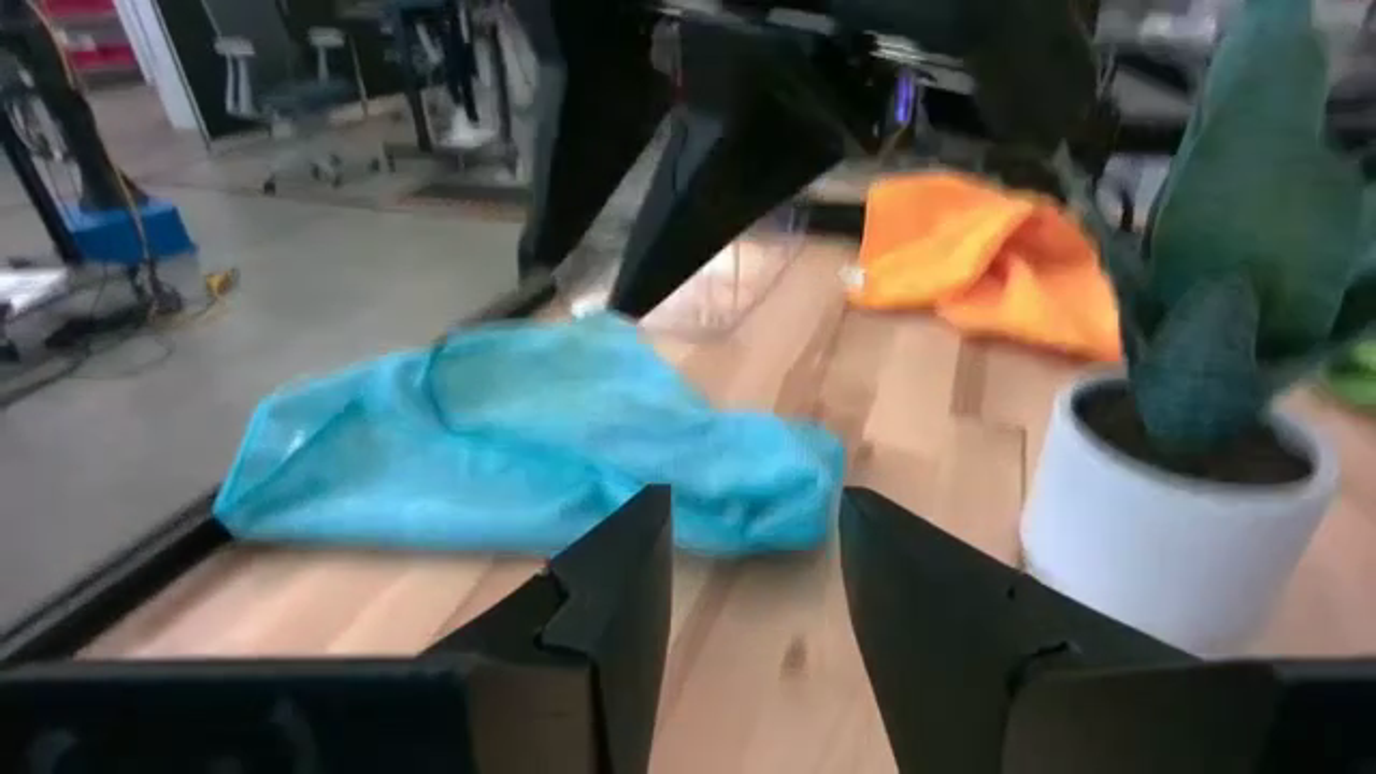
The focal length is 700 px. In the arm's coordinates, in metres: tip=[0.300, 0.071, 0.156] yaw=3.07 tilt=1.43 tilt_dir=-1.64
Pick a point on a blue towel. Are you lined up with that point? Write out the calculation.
Blue towel: at (517, 431)
Spot straight below the gripper: below the picture
Offset right in the picture ≈ -0.114 m
Offset up in the picture ≈ 0.250 m
Picture right, in the arm's axes = (cos(yaw), sin(yaw)) = (cos(3.07), sin(3.07)) = (-0.997, 0.072)
Picture up, in the arm's axes = (-sin(yaw), cos(yaw)) = (-0.072, -0.997)
Move = offset right × picture right + offset up × picture up = -0.114 × (-0.997, 0.072) + 0.250 × (-0.072, -0.997) = (0.096, -0.257) m
New position = tip + move = (0.300, 0.071) + (0.096, -0.257) = (0.396, -0.186) m
Length of the move = √(0.096² + (-0.257)²) = 0.274 m
Lined up (within 0.02 m)? 0.274 ≥ 0.02, so no
